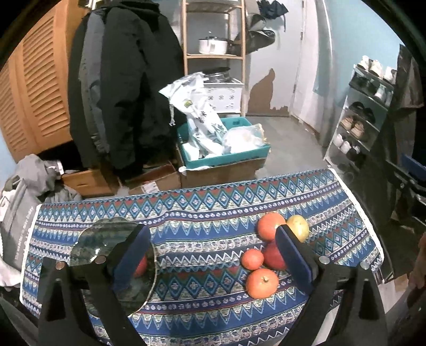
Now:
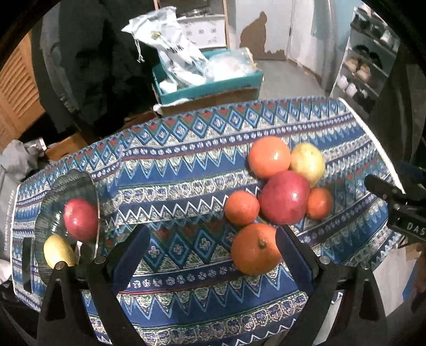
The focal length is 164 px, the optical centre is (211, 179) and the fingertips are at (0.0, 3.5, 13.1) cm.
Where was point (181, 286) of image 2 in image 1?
[212, 307]
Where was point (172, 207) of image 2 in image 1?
[206, 257]
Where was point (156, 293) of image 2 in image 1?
[194, 312]
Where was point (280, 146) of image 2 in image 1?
[279, 219]
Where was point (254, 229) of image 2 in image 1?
[260, 271]
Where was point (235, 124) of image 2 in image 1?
[248, 198]
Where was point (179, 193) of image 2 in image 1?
[210, 247]
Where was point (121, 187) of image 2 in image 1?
[167, 240]
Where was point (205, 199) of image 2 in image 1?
[227, 252]
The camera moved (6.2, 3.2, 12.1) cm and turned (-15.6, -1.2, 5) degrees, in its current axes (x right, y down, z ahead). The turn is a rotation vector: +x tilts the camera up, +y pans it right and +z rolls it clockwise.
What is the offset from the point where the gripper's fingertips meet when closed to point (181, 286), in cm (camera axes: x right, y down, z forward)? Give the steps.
Match in image 1: (212, 307)
Lens distortion: too large to triangulate
Depth by eye ≈ 17.0 cm
Right of the camera ≈ -3.8 cm
Down from the camera ≈ 13.4 cm
From the fingertips = (right, down, depth) - fingertips = (-3.8, 13.4, 17.0) - (0.0, 3.5, 13.1) = (-3.8, 9.9, 3.9) cm
Would the fingertips close on that exact spot? no
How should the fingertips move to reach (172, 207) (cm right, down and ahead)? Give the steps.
Match in image 1: (206, 257)
Lens distortion: small
Corrected for the turn = (206, 257) rotated by (15.6, 1.2, -5) degrees = (214, 207)
Disparity in x = 214 - 172 = 42 px
Pixels from centre = 214 - 211 = 3 px
Depth = (focal length · move right - pixels from centre · move ahead) / disparity = (164 · 6.2 - 3 · 12.1) / 42 = (1016.8 - 36.3) / 42 = 980.5 / 42 = 23.3 cm
Right of the camera ≈ -5.7 cm
Down from the camera ≈ 4.2 cm
From the fingertips = (right, down, depth) - fingertips = (-5.7, 4.2, 23.3) - (0.0, 3.5, 13.1) = (-5.7, 0.7, 10.2) cm
Would the fingertips close on that exact spot? no
